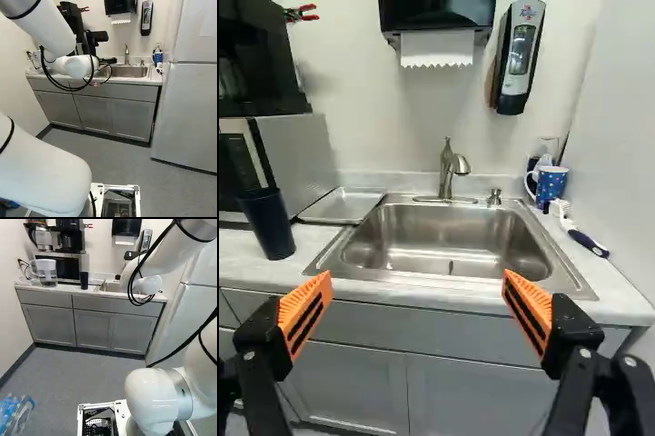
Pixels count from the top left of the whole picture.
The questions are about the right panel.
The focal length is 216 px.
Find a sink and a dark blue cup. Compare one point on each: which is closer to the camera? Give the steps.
Sink: pixel (449, 240), depth ≈ 87.8 cm
Dark blue cup: pixel (268, 225), depth ≈ 49.8 cm
Comparison: 49.8 < 87.8
Closer to the camera: dark blue cup
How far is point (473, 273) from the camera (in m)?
0.797
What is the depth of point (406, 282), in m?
0.472
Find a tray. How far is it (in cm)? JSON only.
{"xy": [344, 205], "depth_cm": 83.8}
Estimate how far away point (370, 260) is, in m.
0.769
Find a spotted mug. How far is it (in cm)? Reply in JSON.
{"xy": [551, 184], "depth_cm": 72.9}
